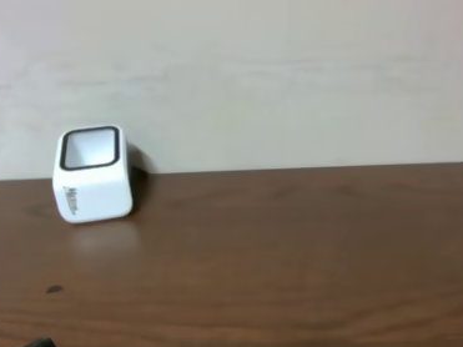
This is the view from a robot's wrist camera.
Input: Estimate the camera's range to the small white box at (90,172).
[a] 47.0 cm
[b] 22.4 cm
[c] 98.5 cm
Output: [a] 47.0 cm
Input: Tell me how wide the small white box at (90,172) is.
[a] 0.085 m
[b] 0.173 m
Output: [a] 0.085 m
